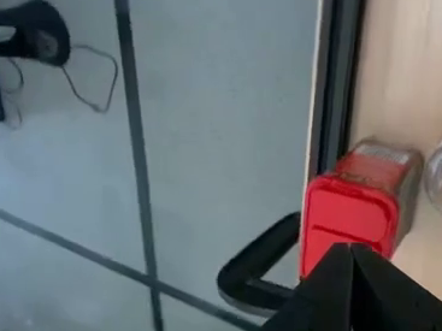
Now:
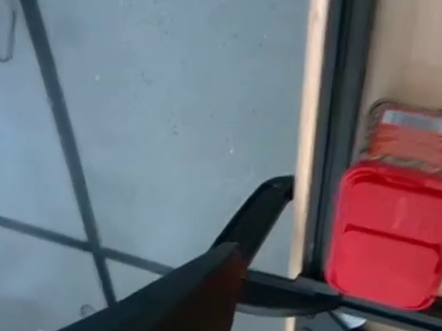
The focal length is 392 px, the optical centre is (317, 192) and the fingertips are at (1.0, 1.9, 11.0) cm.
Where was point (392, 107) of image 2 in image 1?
[369, 143]
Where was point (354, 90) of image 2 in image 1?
[340, 125]
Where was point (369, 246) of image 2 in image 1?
[324, 241]
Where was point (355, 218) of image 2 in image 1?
[316, 218]
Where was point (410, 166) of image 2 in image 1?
[357, 181]
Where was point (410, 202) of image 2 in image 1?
[352, 207]
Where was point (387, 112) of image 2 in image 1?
[362, 146]
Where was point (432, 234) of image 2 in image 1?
[370, 233]
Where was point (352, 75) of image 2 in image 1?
[337, 111]
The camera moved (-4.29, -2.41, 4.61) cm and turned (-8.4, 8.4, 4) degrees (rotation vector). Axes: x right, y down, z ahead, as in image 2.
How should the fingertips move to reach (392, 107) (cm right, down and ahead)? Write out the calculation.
In image 1: (369, 143)
Lens distortion: small
Corrected for the turn = (369, 143) rotated by (8.4, -8.4, -4) degrees = (306, 82)
Parallax in x = 306 - 392 = -86 px
Pixels from centre = 306 - 317 = -11 px
Depth = (focal length * move right - pixels from centre * move ahead) / parallax = (392 * (-4.29) - (-11) * 4.61) / (-86) = (-1681.68 - (-50.71)) / (-86) = -1630.97 / (-86) = 19.0 cm
Right of the camera = (x - centre x) * depth / focal length = (392 - 317) * 19.0 / 392 = 3.6 cm
Down from the camera = (y - centre y) * depth / focal length = (107 - 192) * 19.0 / 392 = -4.1 cm
Offset = (right, down, depth) - fingertips = (3.6, -4.1, 19.0) - (1.0, 1.9, 11.0) = (2.6, -6.0, 8.0) cm
Between the fingers? no
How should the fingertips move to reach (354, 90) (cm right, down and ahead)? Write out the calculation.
In image 1: (340, 125)
Lens distortion: small
Corrected for the turn = (340, 125) rotated by (8.4, -8.4, -4) degrees = (275, 64)
Parallax in x = 275 - 354 = -79 px
Pixels from centre = 275 - 317 = -42 px
Depth = (focal length * move right - pixels from centre * move ahead) / parallax = (392 * (-4.29) - (-42) * 4.61) / (-79) = (-1681.68 - (-193.62)) / (-79) = -1488.06 / (-79) = 18.8 cm
Right of the camera = (x - centre x) * depth / focal length = (354 - 317) * 18.8 / 392 = 1.8 cm
Down from the camera = (y - centre y) * depth / focal length = (90 - 192) * 18.8 / 392 = -4.9 cm
Offset = (right, down, depth) - fingertips = (1.8, -4.9, 18.8) - (1.0, 1.9, 11.0) = (0.8, -6.8, 7.8) cm
Between the fingers? no
